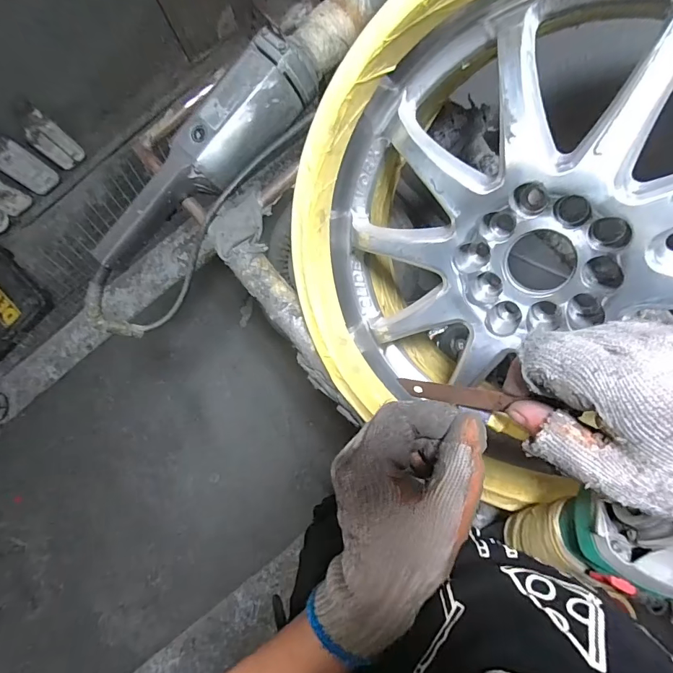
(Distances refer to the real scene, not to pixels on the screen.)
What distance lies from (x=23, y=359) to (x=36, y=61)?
33.28 inches

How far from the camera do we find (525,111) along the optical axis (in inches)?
12.60

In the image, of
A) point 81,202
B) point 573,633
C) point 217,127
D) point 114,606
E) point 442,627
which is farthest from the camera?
point 81,202

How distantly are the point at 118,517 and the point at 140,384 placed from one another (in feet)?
1.254

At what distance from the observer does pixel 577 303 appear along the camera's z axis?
0.391m

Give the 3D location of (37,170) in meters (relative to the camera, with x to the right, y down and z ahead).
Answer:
(-0.882, -0.488, 1.191)

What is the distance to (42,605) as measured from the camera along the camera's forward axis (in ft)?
3.700

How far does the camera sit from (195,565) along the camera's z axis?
1.160 meters

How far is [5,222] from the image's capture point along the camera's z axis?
1.251 metres

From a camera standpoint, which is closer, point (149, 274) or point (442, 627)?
point (442, 627)

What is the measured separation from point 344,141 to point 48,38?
3.821 feet

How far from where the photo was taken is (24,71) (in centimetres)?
106.1

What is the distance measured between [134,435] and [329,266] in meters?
1.008

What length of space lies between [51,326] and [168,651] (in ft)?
3.382

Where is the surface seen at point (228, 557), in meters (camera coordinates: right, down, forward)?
(-0.312, 0.638, 1.169)

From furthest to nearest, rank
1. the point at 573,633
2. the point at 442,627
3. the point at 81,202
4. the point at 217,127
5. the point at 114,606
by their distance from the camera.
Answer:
the point at 81,202 → the point at 114,606 → the point at 217,127 → the point at 442,627 → the point at 573,633

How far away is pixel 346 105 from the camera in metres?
0.375

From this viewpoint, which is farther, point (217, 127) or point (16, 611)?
point (16, 611)

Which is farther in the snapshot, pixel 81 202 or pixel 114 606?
pixel 81 202

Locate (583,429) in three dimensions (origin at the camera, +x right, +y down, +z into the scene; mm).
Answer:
(126, 47, 206)

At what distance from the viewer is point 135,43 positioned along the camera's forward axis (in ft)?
3.938

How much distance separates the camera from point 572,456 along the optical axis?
0.203m

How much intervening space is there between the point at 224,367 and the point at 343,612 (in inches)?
41.69
